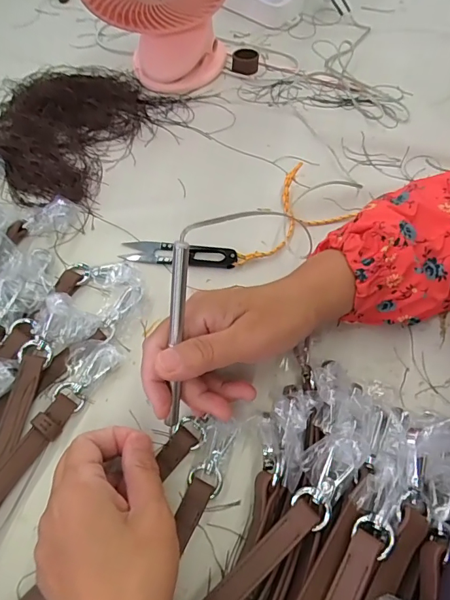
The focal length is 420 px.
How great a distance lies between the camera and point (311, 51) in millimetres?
526

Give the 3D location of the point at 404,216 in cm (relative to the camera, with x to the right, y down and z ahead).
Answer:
(13.2, -6.2, 31.0)

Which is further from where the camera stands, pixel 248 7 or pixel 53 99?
pixel 248 7

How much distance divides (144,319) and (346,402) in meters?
0.169

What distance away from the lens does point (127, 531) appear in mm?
216

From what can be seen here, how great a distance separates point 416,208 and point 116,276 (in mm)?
241

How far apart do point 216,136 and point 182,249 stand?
25.5cm

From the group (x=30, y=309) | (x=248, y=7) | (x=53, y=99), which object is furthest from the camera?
(x=248, y=7)

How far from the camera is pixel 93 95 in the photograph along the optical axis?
1.451ft

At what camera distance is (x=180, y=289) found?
24.9 cm

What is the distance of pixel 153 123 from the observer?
1.462ft

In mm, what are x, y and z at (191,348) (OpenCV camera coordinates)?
(-20, 29, 251)

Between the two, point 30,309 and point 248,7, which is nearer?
point 30,309

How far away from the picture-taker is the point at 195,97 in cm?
46.5

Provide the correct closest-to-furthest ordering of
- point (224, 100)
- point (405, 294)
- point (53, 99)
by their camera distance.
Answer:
point (405, 294) → point (53, 99) → point (224, 100)

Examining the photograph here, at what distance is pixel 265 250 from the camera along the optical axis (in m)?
0.387

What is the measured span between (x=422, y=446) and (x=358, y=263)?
0.124 meters

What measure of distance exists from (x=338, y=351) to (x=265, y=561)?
16.0 cm

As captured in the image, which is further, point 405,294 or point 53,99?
point 53,99

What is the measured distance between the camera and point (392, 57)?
1.793ft

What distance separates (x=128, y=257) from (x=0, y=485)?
198 mm

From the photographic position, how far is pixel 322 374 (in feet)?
0.977

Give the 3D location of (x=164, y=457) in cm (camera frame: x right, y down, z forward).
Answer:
(-4.2, 10.8, 29.0)
